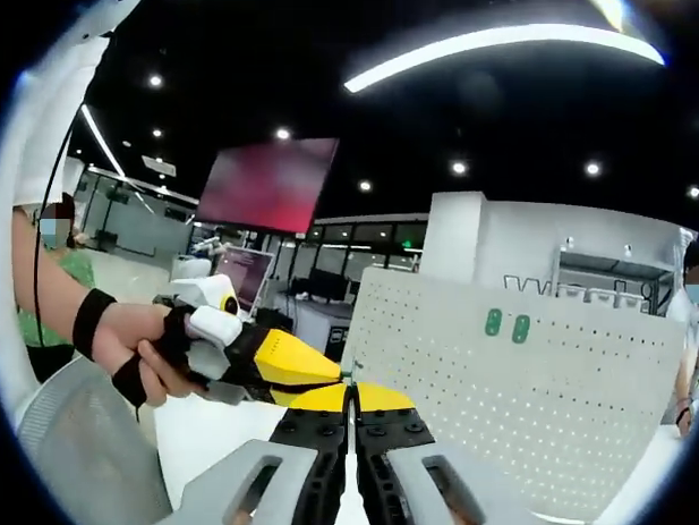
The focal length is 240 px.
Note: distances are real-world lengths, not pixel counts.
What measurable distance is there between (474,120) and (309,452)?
8.709 feet

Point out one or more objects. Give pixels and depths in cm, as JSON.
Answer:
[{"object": "pegboard", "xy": [529, 389], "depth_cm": 24.6}]

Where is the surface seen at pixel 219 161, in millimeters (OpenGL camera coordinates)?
(-570, 449, -874)

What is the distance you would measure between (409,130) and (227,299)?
9.159ft

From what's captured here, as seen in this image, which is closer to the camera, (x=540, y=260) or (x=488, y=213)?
(x=540, y=260)

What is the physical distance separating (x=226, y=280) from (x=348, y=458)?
1.268 ft

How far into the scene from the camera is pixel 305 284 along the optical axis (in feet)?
9.965

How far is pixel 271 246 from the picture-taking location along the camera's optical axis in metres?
6.355

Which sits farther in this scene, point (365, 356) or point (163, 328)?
point (365, 356)

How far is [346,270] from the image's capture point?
475.7 centimetres

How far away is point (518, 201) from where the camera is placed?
7.893 feet

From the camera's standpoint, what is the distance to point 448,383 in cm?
35.0

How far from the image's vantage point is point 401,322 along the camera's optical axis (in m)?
0.458

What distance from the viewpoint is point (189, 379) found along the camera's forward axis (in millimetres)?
134

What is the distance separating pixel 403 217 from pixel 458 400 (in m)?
3.983

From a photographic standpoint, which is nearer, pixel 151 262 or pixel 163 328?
pixel 163 328

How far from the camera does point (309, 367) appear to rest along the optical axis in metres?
0.120

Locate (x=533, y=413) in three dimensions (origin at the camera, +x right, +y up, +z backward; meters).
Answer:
(0.278, -0.223, -0.225)
